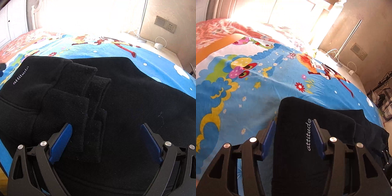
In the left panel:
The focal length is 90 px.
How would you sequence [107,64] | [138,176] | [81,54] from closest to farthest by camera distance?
1. [138,176]
2. [107,64]
3. [81,54]

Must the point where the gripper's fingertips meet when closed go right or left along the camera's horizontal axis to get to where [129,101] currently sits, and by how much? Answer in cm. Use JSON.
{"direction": "right", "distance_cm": 3.4}

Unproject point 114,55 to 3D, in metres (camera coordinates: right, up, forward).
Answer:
(0.049, 0.138, 0.276)

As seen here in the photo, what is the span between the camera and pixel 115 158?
0.090 metres

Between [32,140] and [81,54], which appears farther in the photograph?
[81,54]

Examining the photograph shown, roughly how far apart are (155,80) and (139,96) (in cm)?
7.3

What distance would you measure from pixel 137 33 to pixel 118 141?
731mm

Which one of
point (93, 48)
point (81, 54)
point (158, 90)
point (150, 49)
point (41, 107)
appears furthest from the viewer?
point (150, 49)

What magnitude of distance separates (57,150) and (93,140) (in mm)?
45

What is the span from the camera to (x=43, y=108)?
11.7 centimetres

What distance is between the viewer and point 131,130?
0.112 metres

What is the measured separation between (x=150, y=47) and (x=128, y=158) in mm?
605

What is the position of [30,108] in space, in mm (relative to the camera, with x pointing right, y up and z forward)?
(-108, -16, 119)

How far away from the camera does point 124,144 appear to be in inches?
3.97

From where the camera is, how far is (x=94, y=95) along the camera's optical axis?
13.9cm

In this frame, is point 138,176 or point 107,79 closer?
point 138,176

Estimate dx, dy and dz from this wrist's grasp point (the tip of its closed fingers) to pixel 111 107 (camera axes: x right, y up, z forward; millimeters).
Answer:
(5, 25, 6)

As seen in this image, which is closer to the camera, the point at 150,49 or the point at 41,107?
the point at 41,107

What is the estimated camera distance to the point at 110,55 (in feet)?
0.895

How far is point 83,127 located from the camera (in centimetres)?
10.9

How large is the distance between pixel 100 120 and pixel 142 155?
7.2 centimetres

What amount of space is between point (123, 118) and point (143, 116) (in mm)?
31

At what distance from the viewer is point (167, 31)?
1.383 ft

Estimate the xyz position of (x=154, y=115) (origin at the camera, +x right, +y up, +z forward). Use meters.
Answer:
(0.086, -0.027, 0.124)

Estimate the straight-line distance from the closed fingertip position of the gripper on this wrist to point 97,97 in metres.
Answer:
0.045

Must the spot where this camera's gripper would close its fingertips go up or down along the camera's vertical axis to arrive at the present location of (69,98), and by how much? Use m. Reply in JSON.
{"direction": "up", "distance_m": 0.039}

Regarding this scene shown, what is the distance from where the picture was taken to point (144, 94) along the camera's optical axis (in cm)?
14.5
